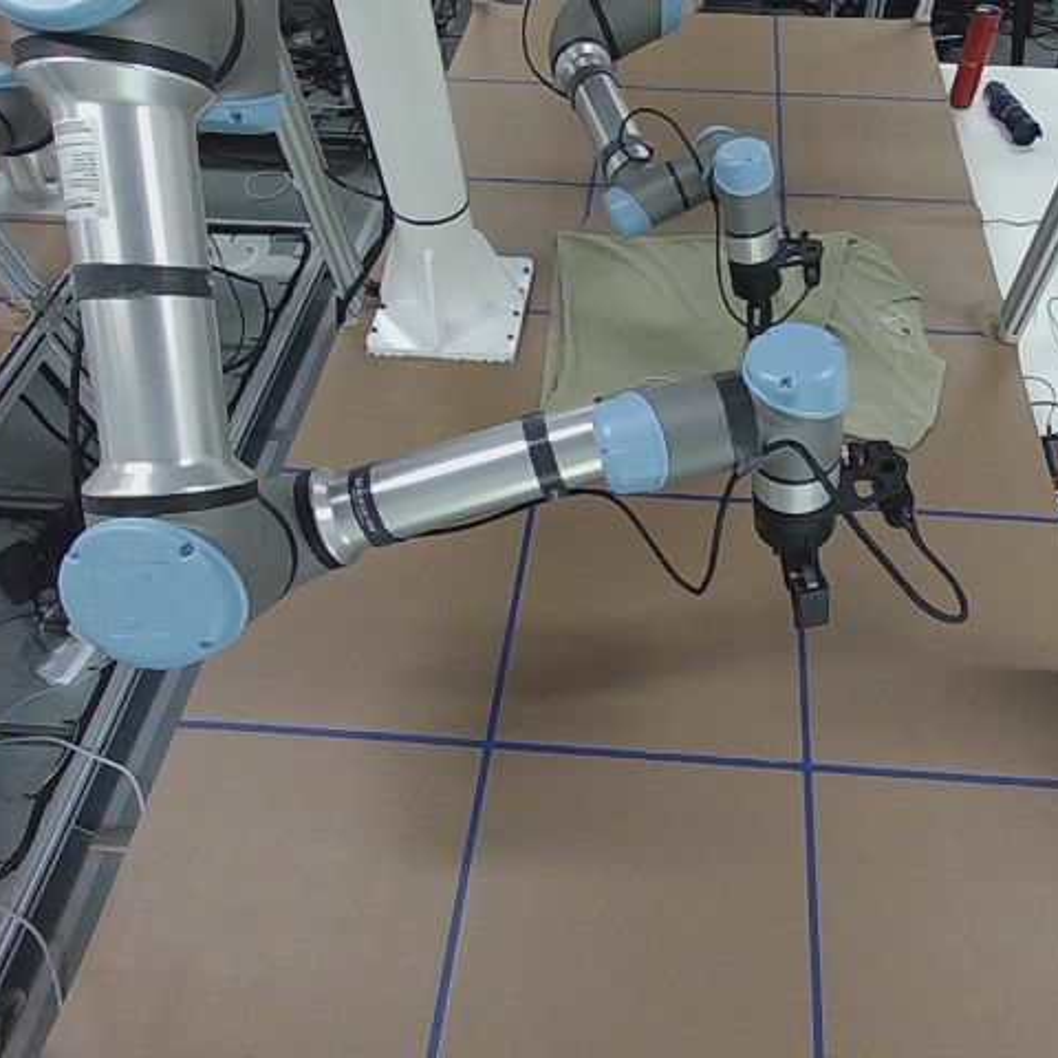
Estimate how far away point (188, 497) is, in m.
0.571
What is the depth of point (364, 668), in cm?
108.4
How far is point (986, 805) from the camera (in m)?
0.981
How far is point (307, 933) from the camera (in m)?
0.904
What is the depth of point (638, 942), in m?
0.896
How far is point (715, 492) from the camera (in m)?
1.251
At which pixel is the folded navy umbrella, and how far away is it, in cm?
(1010, 111), 203.8 cm
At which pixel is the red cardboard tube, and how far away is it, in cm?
(981, 36), 195.8 cm
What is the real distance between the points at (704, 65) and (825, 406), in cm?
177.5
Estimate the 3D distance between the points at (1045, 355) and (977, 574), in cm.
63.7
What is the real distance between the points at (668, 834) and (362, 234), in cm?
106.5
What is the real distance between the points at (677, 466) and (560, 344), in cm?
89.0
